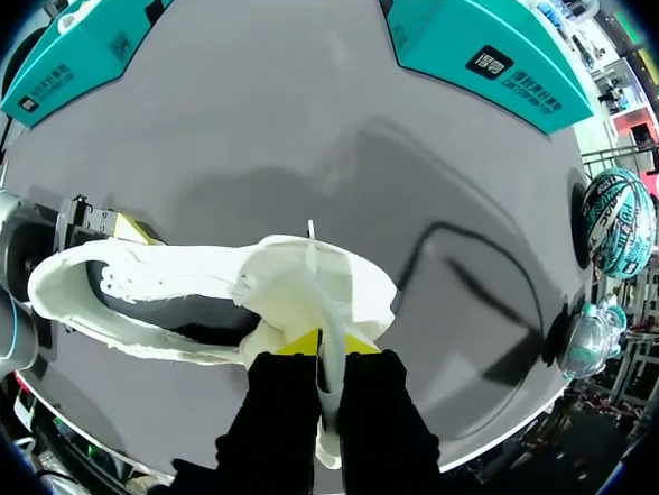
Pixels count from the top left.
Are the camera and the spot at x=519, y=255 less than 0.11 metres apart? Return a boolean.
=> False
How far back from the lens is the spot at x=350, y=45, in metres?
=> 0.225 metres.
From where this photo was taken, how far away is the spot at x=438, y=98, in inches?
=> 9.5 inches.
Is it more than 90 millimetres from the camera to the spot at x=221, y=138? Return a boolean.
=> True
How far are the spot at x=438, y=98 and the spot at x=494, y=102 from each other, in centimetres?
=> 12.9 centimetres.
